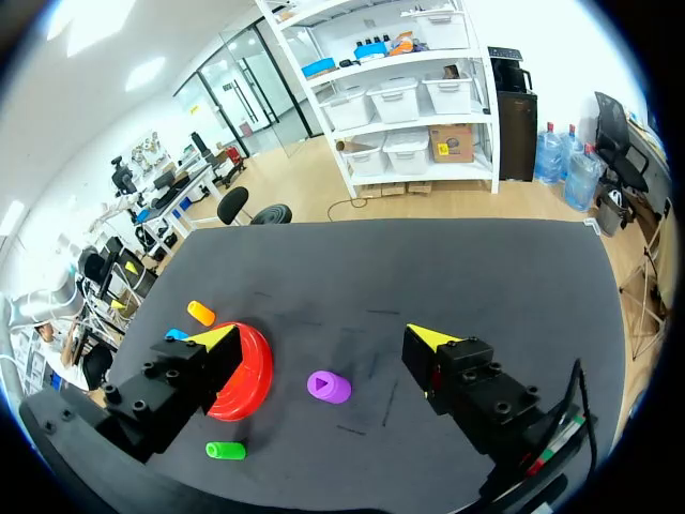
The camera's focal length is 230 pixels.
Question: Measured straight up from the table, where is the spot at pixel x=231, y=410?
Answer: 1.0 in

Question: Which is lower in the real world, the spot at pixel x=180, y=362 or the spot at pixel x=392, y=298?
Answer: the spot at pixel x=392, y=298

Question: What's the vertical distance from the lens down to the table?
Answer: 10.9 in

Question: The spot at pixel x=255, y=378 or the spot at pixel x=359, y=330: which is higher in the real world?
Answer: the spot at pixel x=255, y=378

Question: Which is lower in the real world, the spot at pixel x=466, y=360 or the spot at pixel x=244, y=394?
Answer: the spot at pixel x=244, y=394

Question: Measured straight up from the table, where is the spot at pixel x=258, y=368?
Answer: 0.9 in

